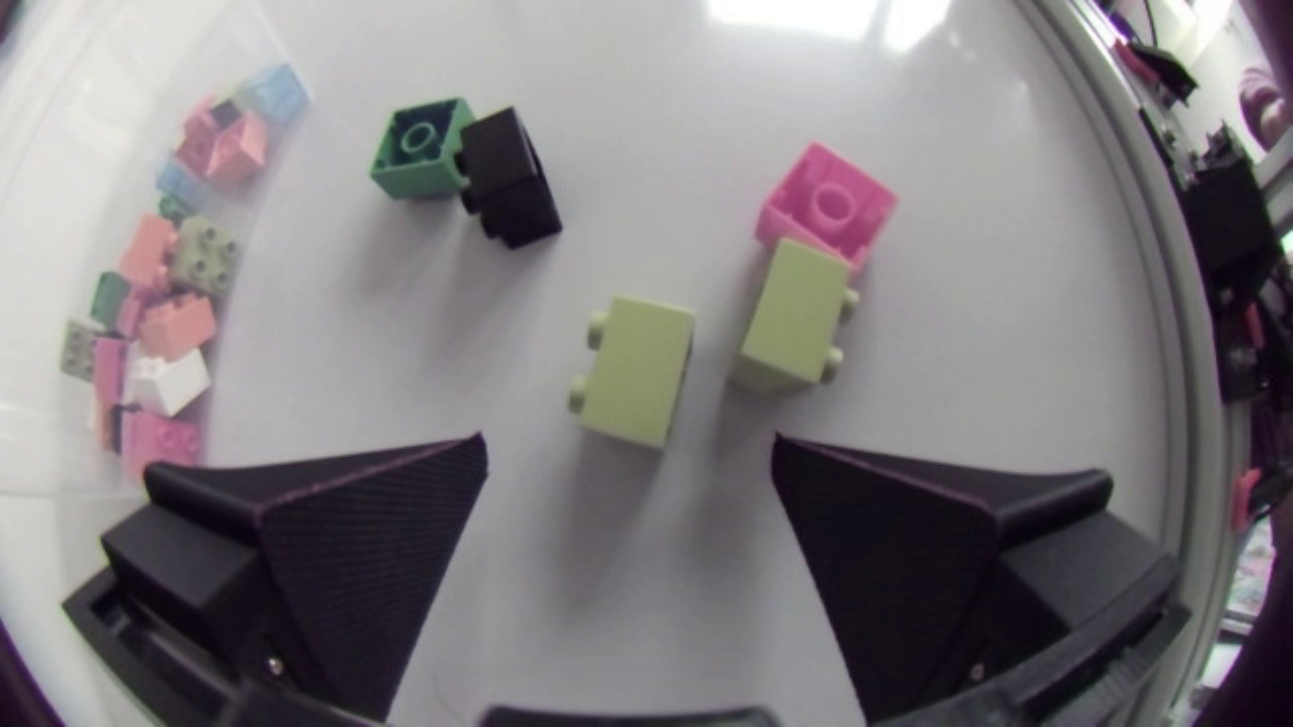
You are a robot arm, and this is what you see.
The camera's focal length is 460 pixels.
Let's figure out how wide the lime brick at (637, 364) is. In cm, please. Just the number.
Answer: 2.0
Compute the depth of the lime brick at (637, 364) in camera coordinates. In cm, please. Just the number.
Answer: 9.9
